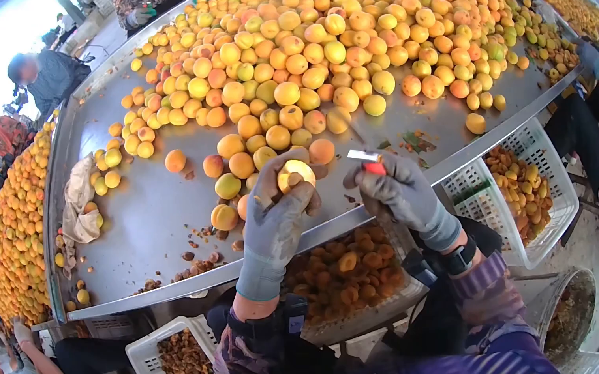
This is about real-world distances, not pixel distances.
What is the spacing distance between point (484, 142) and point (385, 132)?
195 mm

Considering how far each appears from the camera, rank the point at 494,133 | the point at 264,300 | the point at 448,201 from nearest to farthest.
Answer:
the point at 264,300 < the point at 494,133 < the point at 448,201

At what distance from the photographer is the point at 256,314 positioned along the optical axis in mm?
256

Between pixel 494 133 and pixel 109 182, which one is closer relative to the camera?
pixel 494 133

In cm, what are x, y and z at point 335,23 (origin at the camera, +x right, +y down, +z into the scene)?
(7.2, -31.5, 38.9)

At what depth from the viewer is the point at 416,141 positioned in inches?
15.92

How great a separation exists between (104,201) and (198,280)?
440 mm

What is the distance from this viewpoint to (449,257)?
248mm

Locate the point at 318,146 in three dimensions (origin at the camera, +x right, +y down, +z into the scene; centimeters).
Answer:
(3.1, -6.7, 39.5)

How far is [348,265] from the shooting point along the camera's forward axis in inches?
18.52

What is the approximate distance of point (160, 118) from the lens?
0.51 metres

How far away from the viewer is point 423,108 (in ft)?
1.37

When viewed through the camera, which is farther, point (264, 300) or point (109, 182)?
point (109, 182)

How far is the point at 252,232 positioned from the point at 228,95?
1.040 feet

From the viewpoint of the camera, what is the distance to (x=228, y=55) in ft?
1.42

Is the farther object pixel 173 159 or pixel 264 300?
pixel 173 159

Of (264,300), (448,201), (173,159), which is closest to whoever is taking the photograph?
(264,300)

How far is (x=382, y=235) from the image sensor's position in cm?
63.8

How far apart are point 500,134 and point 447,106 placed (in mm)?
132

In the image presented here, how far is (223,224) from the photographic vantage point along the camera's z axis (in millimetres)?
393

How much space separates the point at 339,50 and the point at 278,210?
344mm

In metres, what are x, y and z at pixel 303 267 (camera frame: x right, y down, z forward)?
(0.012, 0.237, 0.686)

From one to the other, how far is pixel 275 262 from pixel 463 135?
1.384 feet
